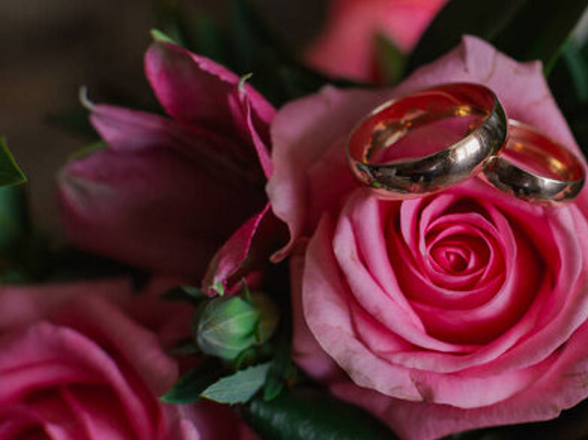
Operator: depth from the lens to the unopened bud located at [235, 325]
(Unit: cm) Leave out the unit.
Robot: 17.8
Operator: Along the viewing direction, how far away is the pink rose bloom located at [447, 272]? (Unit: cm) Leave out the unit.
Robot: 17.8
